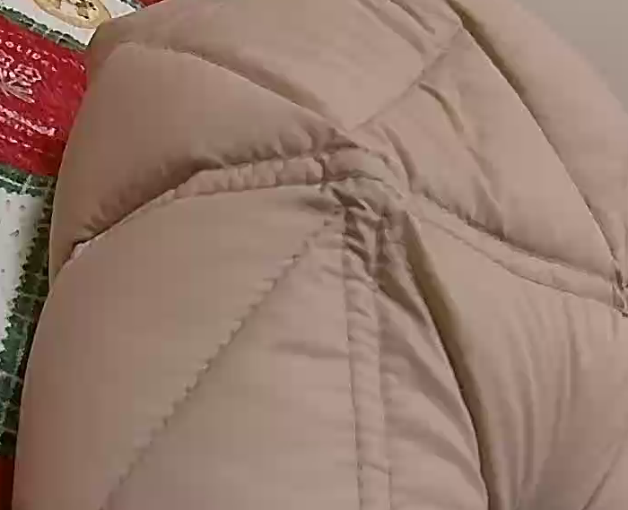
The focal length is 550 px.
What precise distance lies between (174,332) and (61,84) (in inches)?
6.66

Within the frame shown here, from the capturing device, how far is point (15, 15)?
0.211m

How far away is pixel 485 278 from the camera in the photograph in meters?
0.100

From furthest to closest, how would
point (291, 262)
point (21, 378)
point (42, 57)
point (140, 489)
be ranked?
point (42, 57) → point (21, 378) → point (291, 262) → point (140, 489)

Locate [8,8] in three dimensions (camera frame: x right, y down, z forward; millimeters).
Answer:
(-136, -124, 211)

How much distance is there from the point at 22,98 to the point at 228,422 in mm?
169

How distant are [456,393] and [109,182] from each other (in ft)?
0.255

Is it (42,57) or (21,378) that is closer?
(21,378)

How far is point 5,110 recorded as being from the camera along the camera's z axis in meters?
0.171

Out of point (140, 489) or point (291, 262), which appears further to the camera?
point (291, 262)

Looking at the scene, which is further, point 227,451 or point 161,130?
point 161,130

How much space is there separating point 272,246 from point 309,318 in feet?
0.045

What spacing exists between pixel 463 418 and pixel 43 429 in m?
0.070

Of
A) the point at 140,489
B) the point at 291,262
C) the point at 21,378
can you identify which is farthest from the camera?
the point at 21,378

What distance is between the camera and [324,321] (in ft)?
0.277

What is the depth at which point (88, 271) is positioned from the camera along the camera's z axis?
93 millimetres

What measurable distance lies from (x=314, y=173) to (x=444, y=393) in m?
0.044

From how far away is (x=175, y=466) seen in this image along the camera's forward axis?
6.8 centimetres

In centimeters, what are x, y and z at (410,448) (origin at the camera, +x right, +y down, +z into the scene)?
(1.5, 2.9, 8.0)

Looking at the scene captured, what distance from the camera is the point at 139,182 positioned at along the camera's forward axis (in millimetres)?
103

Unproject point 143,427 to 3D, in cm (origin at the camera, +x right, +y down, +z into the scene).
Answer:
(-2.4, 2.4, 7.2)

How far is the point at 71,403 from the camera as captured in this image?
7.7 centimetres

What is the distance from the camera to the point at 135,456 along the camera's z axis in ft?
0.227
